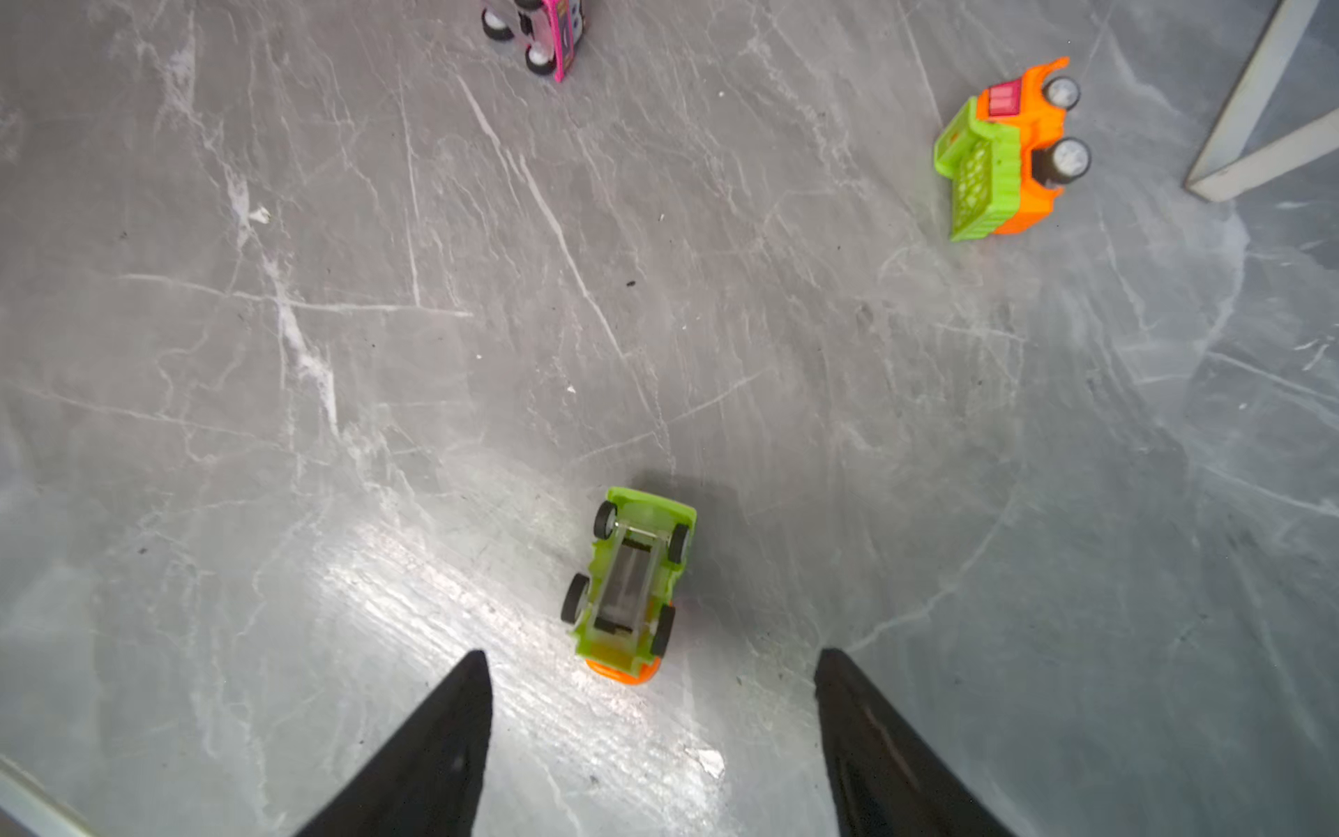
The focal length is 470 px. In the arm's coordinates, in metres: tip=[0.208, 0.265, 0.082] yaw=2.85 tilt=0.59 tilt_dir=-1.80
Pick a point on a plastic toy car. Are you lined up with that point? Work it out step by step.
Plastic toy car: at (630, 579)
Where the gripper would land: (653, 611)
Offset right in the image ≈ -0.006 m
Offset up in the image ≈ 0.007 m
Image right, in the arm's axes = (cos(yaw), sin(yaw)) = (cos(2.85), sin(2.85)) = (-0.958, 0.287)
Image up, in the arm's axes = (-sin(yaw), cos(yaw)) = (-0.287, -0.958)
Move = offset right · image right + offset up · image up = -0.006 · (-0.958, 0.287) + 0.007 · (-0.287, -0.958) = (0.004, -0.008) m
Goal = tip + move = (0.208, 0.265) + (0.004, -0.008) = (0.212, 0.257) m
Distance to move = √(0.004² + (-0.008)²) = 0.009 m
Lined up (within 0.02 m)? 0.009 < 0.02, so yes
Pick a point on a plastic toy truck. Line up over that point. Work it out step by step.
Plastic toy truck: at (1003, 155)
Where the gripper would land: (653, 611)
Offset right in the image ≈ 0.115 m
Offset up in the image ≈ 0.133 m
Image right, in the arm's axes = (cos(yaw), sin(yaw)) = (cos(2.85), sin(2.85)) = (-0.958, 0.287)
Image up, in the arm's axes = (-sin(yaw), cos(yaw)) = (-0.287, -0.958)
Move = offset right · image right + offset up · image up = 0.115 · (-0.958, 0.287) + 0.133 · (-0.287, -0.958) = (-0.148, -0.094) m
Goal = tip + move = (0.208, 0.265) + (-0.148, -0.094) = (0.060, 0.171) m
Distance to move = √((-0.148)² + (-0.094)²) = 0.175 m
Lined up to begin with (within 0.02 m)? 0.175 ≥ 0.02, so no
